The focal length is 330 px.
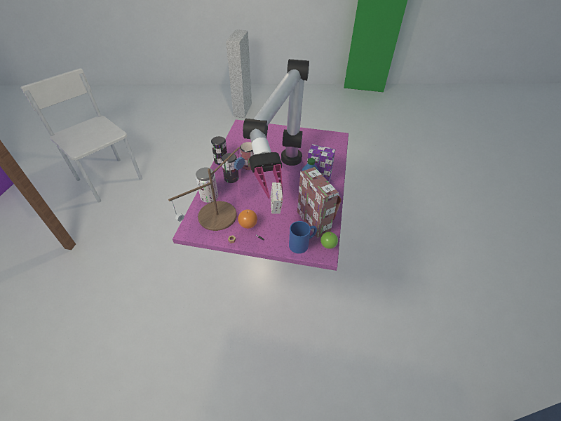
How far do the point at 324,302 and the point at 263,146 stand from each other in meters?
1.277

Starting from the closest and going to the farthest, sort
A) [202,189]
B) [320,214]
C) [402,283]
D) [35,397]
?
[320,214], [202,189], [35,397], [402,283]

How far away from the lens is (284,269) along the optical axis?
7.416ft

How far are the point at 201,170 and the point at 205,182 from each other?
0.199 ft

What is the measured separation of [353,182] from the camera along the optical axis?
2889mm

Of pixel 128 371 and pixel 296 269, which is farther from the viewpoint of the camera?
pixel 296 269

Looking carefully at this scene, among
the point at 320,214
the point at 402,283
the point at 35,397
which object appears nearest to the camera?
the point at 320,214

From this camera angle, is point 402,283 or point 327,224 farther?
point 402,283

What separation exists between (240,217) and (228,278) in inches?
42.30

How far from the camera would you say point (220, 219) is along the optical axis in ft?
4.231

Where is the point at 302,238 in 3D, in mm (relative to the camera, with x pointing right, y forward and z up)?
(77, 1137, -99)

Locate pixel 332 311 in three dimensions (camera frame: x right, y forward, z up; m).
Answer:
(0.329, 2.051, -0.638)

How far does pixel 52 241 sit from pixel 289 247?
207.9 cm

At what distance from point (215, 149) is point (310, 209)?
549mm

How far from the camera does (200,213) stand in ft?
4.292

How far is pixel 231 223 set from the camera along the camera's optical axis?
4.201 feet

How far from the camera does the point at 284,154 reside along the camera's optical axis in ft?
5.073

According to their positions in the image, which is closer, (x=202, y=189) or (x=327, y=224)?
(x=327, y=224)

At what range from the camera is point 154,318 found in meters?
2.003

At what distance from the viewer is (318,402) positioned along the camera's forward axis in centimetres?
170.6

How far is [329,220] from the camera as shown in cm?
120.7

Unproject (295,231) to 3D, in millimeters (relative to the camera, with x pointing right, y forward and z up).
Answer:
(56, 1214, -80)

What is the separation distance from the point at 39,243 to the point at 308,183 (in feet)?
7.366
